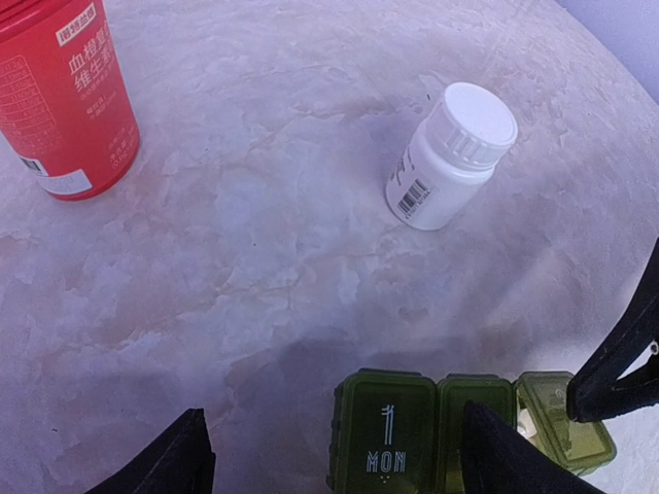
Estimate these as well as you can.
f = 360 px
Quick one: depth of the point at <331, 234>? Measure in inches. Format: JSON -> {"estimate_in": 5.7}
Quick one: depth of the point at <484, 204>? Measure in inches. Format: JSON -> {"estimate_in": 6.5}
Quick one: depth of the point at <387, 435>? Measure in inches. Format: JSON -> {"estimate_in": 3.6}
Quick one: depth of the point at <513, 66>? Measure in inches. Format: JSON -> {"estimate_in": 9.4}
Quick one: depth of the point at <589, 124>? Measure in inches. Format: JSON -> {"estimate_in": 9.1}
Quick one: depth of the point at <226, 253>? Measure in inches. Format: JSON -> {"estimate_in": 5.2}
